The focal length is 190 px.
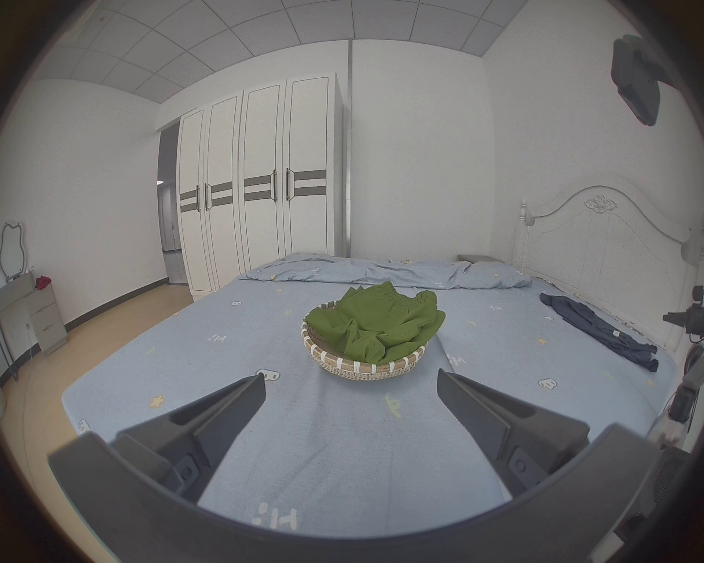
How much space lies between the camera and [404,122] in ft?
4.940

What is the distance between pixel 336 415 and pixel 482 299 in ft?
2.470

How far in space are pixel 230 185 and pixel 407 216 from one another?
5.381ft

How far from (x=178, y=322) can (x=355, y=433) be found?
0.652 metres

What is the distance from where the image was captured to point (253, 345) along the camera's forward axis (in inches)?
16.97

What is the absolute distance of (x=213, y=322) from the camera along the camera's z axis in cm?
52.4

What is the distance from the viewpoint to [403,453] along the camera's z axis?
200 millimetres

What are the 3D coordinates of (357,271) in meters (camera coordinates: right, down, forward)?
(0.028, -0.053, 0.945)

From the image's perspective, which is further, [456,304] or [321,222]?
[321,222]

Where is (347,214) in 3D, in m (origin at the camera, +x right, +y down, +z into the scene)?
(-0.042, -0.663, 1.806)

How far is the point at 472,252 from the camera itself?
1.823 meters

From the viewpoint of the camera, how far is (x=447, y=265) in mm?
1022

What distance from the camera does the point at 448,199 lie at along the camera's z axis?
5.580 feet

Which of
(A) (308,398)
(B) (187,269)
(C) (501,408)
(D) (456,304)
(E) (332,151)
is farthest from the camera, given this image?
(B) (187,269)

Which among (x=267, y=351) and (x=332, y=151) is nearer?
(x=267, y=351)

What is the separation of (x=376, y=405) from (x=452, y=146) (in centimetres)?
223.7

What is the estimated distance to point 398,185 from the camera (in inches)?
67.25

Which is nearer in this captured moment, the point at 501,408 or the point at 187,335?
the point at 501,408

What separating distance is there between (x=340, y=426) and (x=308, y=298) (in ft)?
1.747

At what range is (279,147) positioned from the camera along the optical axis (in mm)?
1212

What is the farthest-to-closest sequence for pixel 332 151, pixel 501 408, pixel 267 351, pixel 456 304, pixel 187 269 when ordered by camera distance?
pixel 187 269 → pixel 332 151 → pixel 456 304 → pixel 267 351 → pixel 501 408

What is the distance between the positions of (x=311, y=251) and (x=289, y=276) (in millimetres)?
536

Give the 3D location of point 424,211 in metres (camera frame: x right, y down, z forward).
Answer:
(0.716, -0.701, 1.759)
